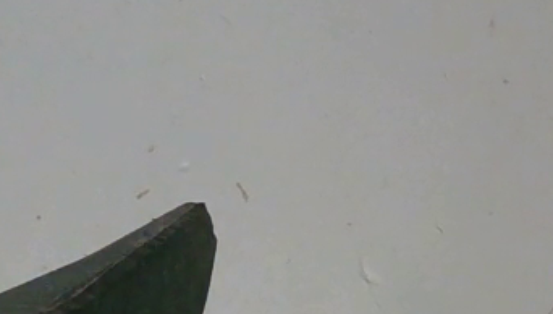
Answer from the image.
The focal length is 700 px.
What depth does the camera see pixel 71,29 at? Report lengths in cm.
26.2 cm
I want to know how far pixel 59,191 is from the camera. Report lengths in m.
0.278 m
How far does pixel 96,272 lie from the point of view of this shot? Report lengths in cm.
11.0 cm
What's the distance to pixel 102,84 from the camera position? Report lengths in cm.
26.4 cm
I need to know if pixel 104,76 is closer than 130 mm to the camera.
no
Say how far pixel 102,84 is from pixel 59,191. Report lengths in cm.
4.5 cm
